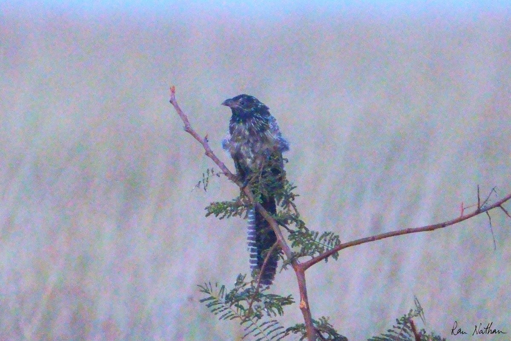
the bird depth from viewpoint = 1.5 meters
